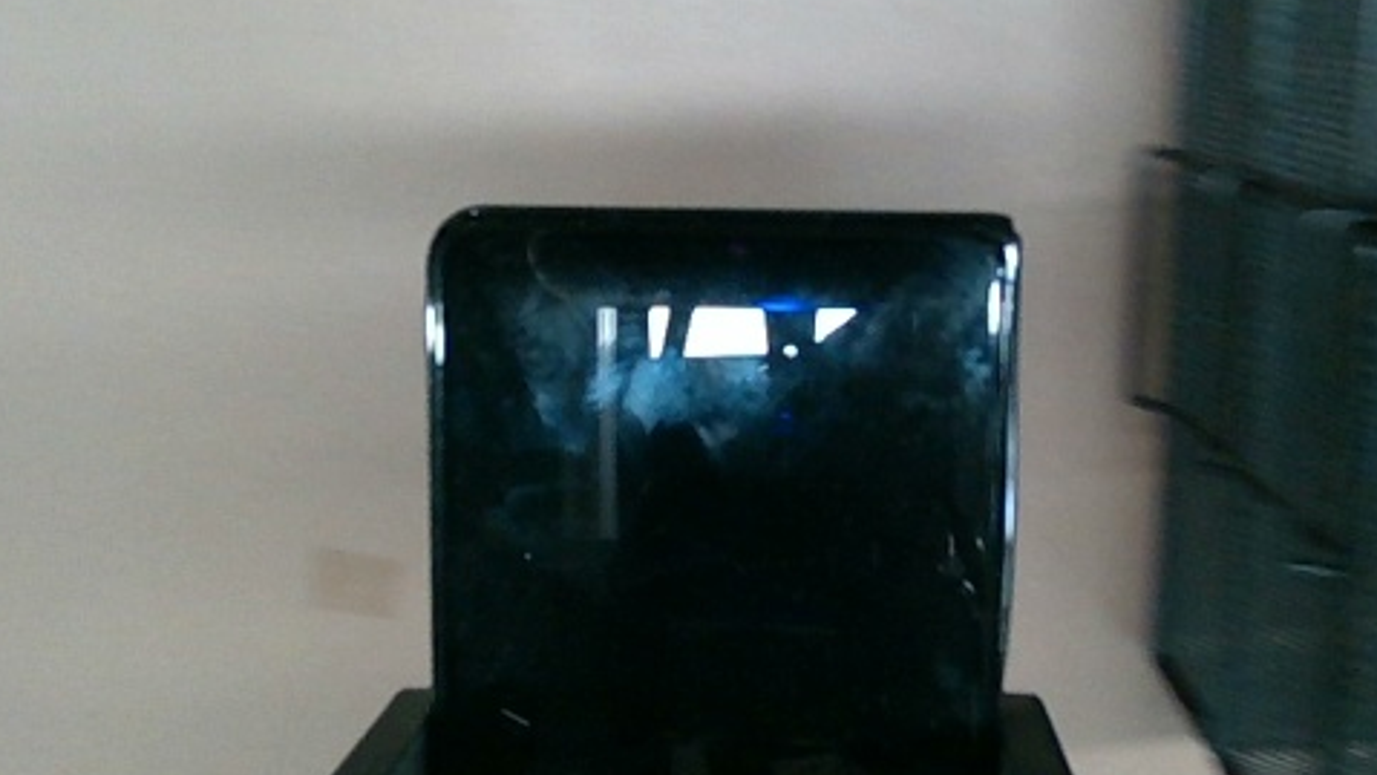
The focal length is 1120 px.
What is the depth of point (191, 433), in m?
0.38
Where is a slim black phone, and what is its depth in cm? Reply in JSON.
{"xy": [724, 430], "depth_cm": 13.5}
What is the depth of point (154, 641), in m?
0.39
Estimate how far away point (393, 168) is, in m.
0.36
